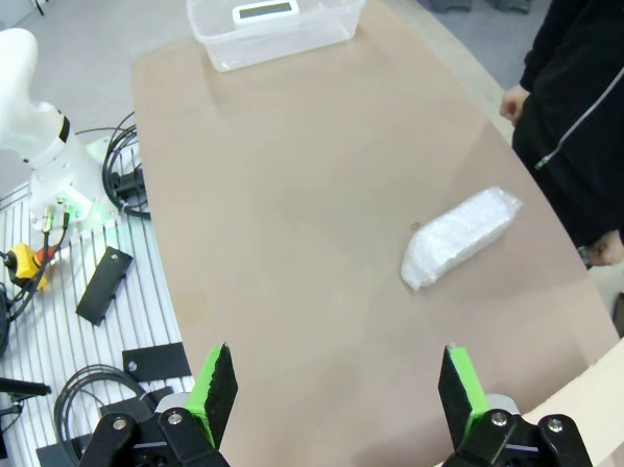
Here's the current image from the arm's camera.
* **camera depth of the spot at (x=550, y=102):** 569 millimeters
* **distance from camera to the spot at (x=437, y=403):** 424 millimeters
* **lens-to-spot at (x=74, y=124) distance:** 1843 millimeters
* **the spot at (x=416, y=325) distance to camera:** 468 millimeters
* **lens-to-spot at (x=562, y=13) distance:** 498 millimeters
* **farther target (the spot at (x=415, y=4), the spot at (x=584, y=69)):** the spot at (x=415, y=4)
* **direct distance the spot at (x=584, y=69)–the spot at (x=550, y=102):** 107 millimeters
* **line length the spot at (x=437, y=403) to the spot at (x=416, y=325):** 106 millimeters
